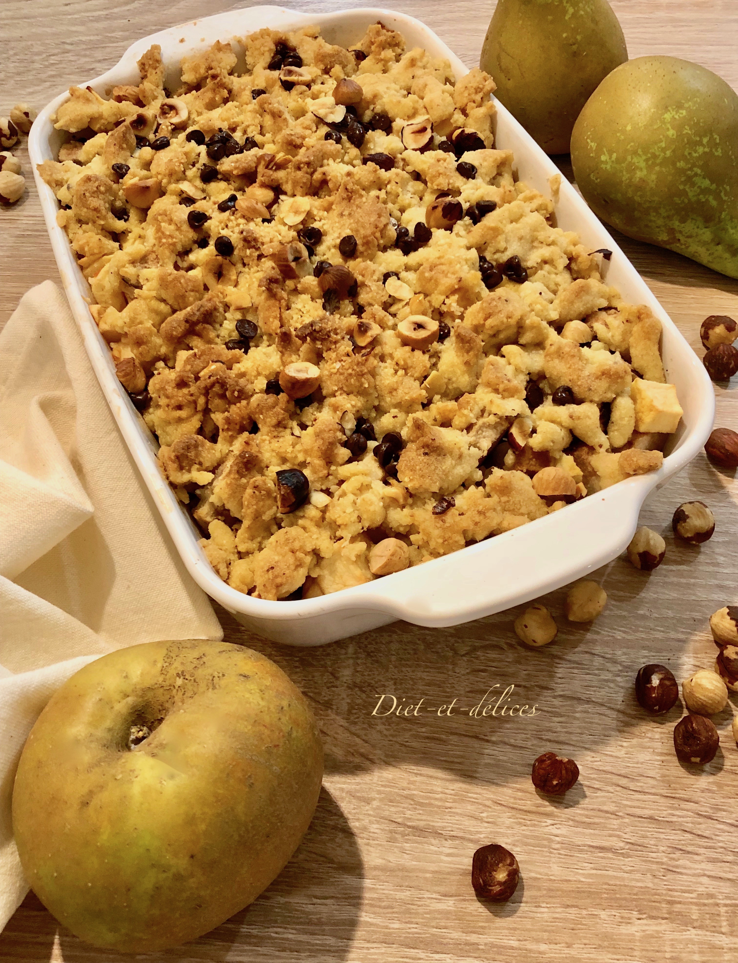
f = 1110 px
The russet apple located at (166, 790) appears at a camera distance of 29.7 cm.
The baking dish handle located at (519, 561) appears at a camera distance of 32.0 cm.
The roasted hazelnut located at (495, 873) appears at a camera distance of 33.0 cm.
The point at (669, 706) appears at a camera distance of 35.7 cm.
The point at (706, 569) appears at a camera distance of 38.6 cm.
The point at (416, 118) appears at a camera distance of 41.7 cm.
